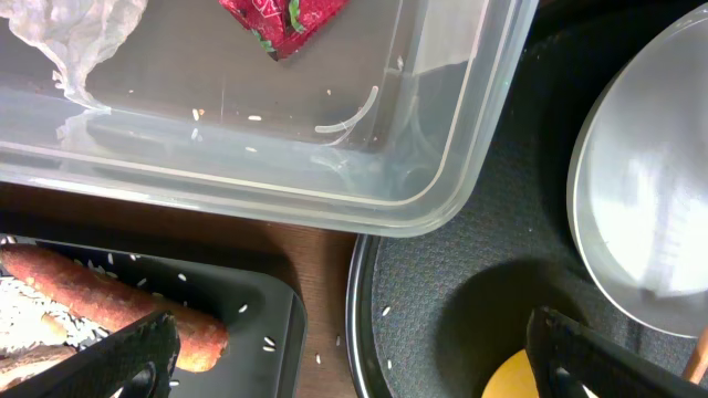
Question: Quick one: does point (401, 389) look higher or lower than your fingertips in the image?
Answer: lower

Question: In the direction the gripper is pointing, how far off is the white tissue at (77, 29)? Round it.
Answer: 10 centimetres

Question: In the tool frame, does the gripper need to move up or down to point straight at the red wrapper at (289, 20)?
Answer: up

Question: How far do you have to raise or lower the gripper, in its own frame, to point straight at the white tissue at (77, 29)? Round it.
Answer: 7 centimetres up

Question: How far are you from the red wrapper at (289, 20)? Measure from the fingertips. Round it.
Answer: 14 centimetres

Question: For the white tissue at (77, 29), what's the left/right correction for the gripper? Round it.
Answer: 12 centimetres to the left

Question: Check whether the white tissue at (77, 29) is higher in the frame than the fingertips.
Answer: yes

